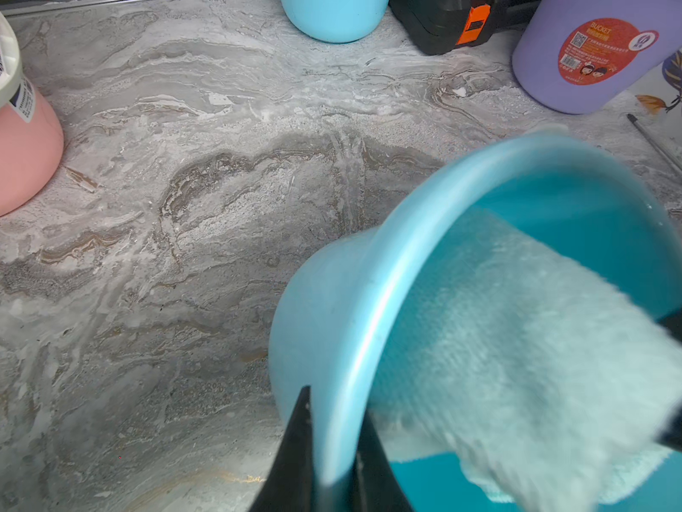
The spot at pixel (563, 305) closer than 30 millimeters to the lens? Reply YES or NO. NO
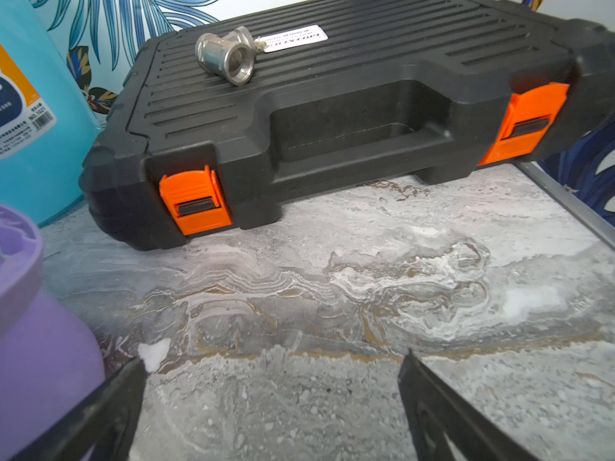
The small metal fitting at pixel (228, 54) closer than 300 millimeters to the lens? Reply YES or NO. YES
